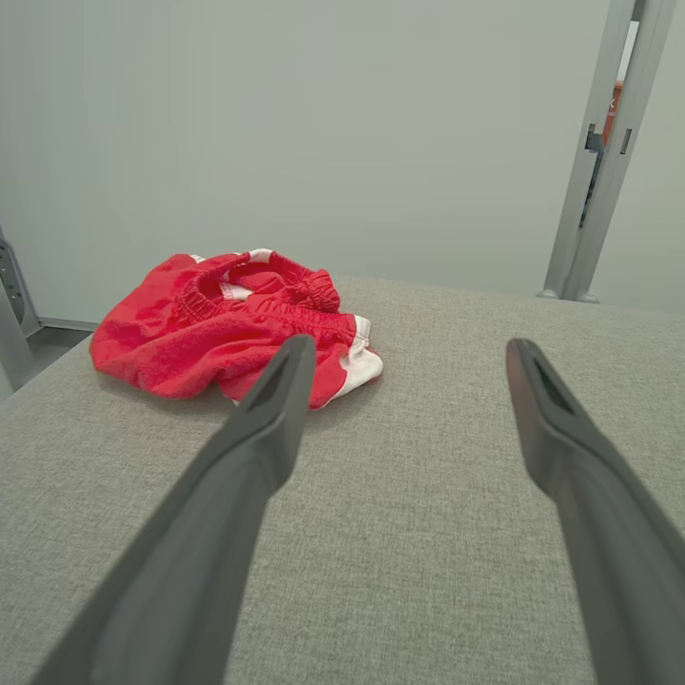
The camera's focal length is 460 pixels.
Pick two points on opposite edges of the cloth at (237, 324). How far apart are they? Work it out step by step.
Real size ≈ 18.1 cm
Edge pixels: (109, 315), (368, 334)
Size in pixels = sqrt((368 - 109)^2 + (334 - 315)^2) = 260 px
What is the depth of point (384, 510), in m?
0.230
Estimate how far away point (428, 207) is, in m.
0.721
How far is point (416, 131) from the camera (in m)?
0.669
